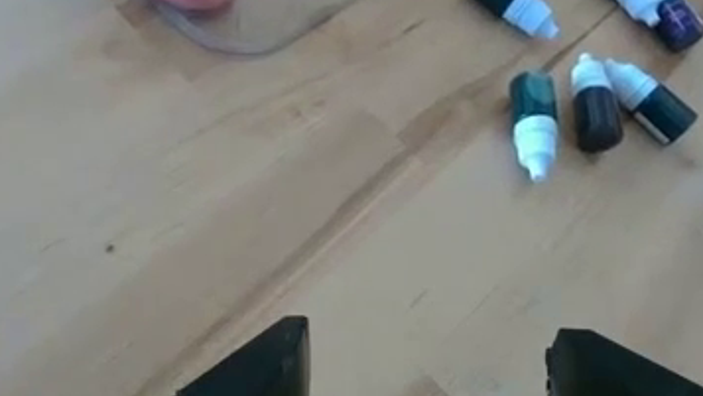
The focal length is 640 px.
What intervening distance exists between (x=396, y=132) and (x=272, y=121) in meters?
0.05

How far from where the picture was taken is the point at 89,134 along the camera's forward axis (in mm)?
222

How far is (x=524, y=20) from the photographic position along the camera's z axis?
11.64 inches

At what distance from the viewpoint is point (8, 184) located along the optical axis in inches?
8.14

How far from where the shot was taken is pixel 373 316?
0.22 m

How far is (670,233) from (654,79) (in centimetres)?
7.2

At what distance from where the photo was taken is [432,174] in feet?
0.82

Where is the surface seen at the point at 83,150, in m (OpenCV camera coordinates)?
(-0.090, -0.016, 0.219)

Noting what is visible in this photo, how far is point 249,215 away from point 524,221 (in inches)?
4.28

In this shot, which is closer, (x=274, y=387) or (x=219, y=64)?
(x=274, y=387)

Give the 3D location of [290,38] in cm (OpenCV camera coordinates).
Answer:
(-2.5, -6.5, 26.5)

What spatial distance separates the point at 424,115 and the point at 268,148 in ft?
0.22

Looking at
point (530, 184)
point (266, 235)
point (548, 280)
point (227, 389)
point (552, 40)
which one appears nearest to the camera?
point (227, 389)

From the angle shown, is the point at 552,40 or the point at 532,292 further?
the point at 552,40

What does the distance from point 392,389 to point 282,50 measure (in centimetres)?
14.0

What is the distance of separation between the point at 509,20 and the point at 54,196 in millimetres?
210

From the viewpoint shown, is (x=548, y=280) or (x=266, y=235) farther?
(x=548, y=280)

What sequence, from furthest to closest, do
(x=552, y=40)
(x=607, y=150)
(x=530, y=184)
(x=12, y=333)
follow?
1. (x=552, y=40)
2. (x=607, y=150)
3. (x=530, y=184)
4. (x=12, y=333)

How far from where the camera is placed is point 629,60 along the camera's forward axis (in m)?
0.32

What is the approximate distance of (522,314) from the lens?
232mm

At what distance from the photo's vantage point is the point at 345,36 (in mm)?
274

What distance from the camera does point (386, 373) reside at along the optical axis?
0.21 metres

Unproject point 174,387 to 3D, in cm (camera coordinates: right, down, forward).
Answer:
(-5.3, 5.7, 18.9)
